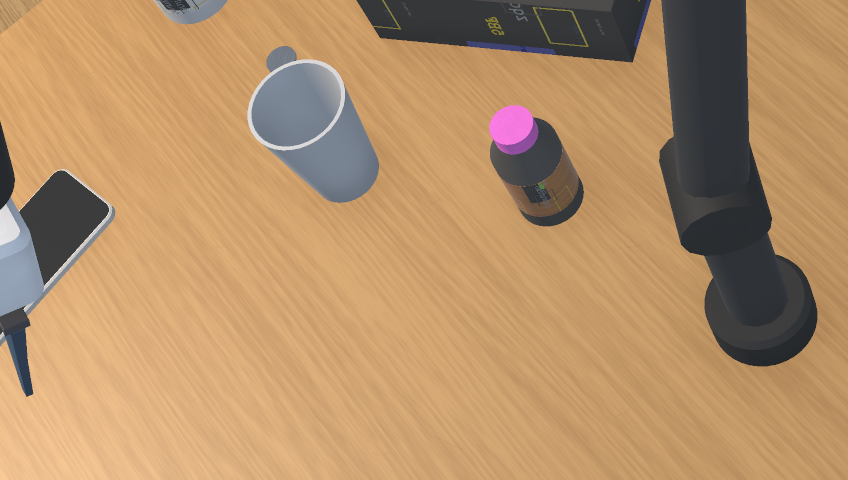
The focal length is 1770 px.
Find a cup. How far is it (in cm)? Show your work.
Position in the image: (303, 116)
Edges: (265, 78), (376, 174)
Size in the image = √((376 − 265)² + (174 − 78)²) = 147 px
Physical size ≈ 11.0 cm
Distance from the camera = focal length × physical size / size in the image = 1770 × 11.0 / 147 = 132.4 cm
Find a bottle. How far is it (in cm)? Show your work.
Position in the image: (534, 167)
Edges: (503, 182), (563, 147)
Size in the image = √((563 − 503)² + (182 − 147)²) = 69 px
Physical size ≈ 4.6 cm
Distance from the camera = focal length × physical size / size in the image = 1770 × 4.6 / 69 = 118.0 cm
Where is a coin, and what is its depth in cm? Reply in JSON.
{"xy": [280, 57], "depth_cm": 138.0}
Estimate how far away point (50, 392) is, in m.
1.310
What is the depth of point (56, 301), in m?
1.346
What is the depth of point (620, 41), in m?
1.252
